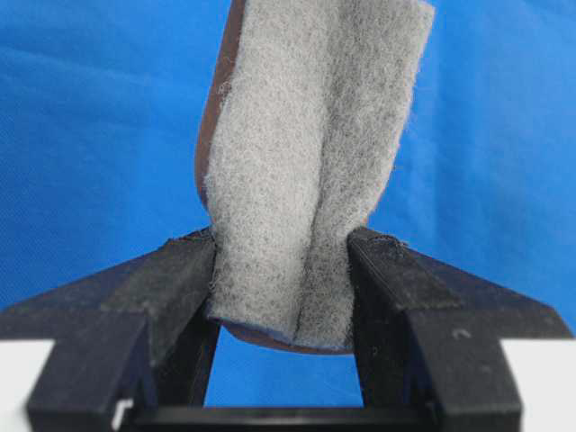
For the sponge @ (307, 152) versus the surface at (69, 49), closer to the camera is the sponge @ (307, 152).
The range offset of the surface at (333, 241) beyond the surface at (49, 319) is 4 centimetres.
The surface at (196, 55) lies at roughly 30 centimetres from the camera.
